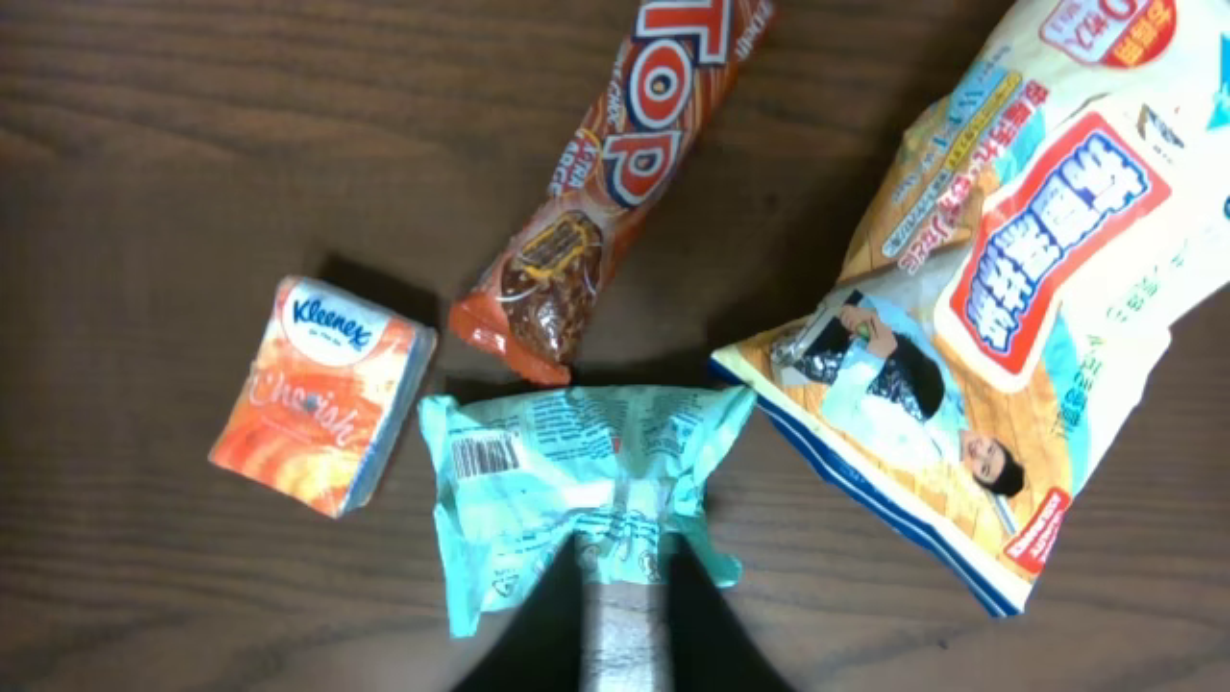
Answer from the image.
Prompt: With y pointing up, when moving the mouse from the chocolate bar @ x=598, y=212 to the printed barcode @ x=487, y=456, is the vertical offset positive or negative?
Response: Negative

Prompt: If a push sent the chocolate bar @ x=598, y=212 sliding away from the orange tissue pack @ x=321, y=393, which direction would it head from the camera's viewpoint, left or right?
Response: Right

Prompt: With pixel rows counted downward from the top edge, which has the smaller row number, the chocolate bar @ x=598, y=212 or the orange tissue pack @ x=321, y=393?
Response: The chocolate bar

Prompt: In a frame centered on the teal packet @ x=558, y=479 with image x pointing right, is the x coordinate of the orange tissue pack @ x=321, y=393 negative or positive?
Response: Negative

